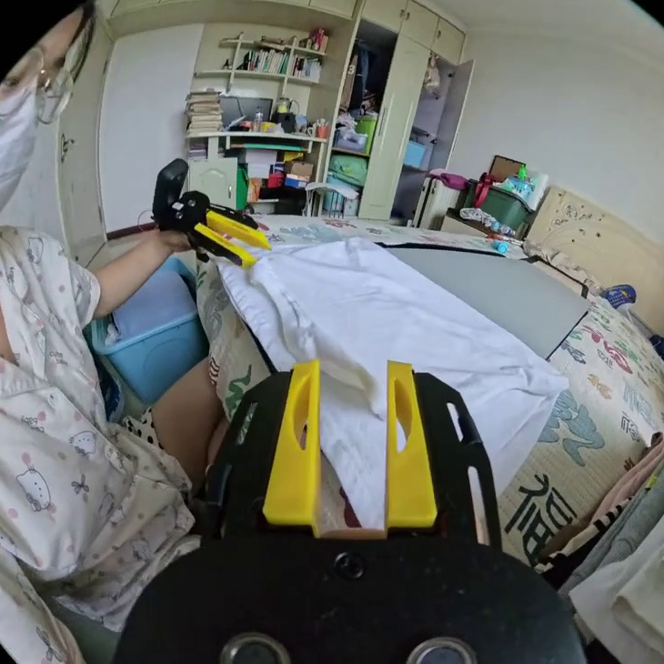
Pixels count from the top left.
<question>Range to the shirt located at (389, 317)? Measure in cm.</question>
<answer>about 36 centimetres</answer>
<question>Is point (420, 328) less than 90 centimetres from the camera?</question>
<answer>yes</answer>
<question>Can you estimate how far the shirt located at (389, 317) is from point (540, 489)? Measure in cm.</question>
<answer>about 29 centimetres</answer>
